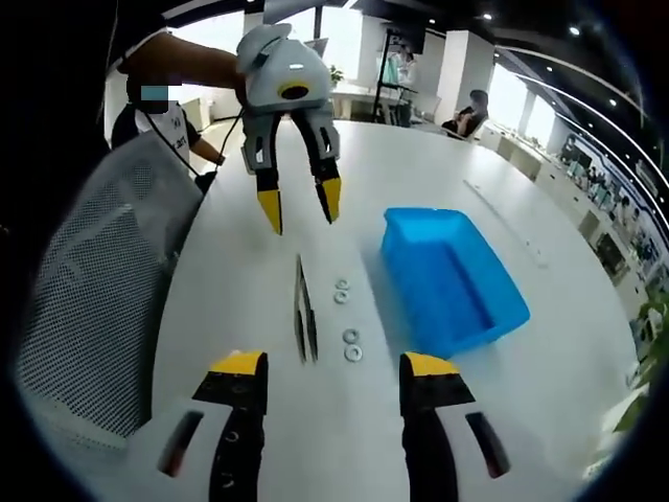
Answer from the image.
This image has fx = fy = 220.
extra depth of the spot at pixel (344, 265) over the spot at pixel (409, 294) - 4.3cm
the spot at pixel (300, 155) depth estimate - 45.5cm
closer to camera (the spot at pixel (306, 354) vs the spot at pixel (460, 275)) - the spot at pixel (306, 354)
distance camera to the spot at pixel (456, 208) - 36.3cm
